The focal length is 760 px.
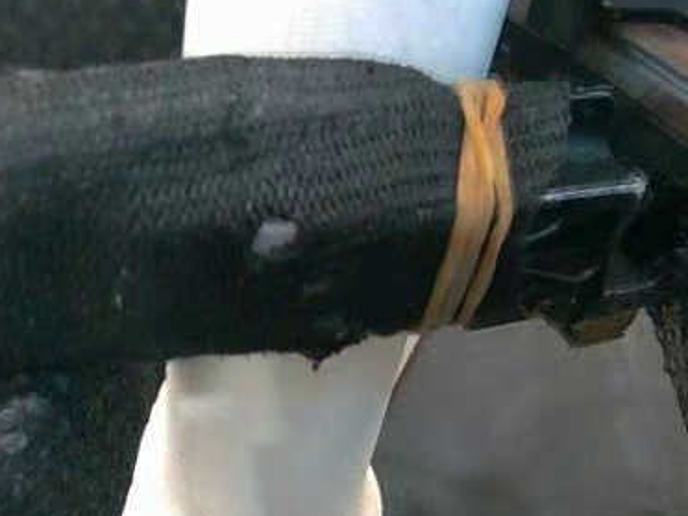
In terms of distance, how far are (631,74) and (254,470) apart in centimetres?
6.9

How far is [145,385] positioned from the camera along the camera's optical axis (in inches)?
3.24

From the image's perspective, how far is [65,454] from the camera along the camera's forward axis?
0.221 feet

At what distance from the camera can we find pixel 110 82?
0.190 ft

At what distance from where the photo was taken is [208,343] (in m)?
0.069

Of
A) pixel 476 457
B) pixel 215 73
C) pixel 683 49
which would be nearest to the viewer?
pixel 215 73

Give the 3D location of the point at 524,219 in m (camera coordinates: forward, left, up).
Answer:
(0.068, -0.016, 0.004)

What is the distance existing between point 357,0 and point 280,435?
5.8 centimetres

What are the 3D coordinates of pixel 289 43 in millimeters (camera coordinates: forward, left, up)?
(68, 5, 20)

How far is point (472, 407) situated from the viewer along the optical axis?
1.053ft

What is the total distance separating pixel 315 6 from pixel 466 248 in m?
0.025

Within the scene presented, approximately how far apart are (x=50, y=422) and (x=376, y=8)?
4.6cm

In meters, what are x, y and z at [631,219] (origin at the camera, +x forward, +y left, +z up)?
(0.078, -0.030, 0.004)

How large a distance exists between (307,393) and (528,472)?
8.97 inches

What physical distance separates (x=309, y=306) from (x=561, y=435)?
0.278 m

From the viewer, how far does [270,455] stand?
0.333 ft

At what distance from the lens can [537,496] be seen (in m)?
0.291

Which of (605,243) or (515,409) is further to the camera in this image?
(515,409)

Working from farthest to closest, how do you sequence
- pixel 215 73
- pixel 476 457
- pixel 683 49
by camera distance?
pixel 476 457 → pixel 683 49 → pixel 215 73

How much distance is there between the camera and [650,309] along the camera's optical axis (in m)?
0.089

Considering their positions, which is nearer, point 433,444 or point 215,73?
point 215,73

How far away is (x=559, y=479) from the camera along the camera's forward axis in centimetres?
30.0

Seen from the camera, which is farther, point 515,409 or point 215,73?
point 515,409
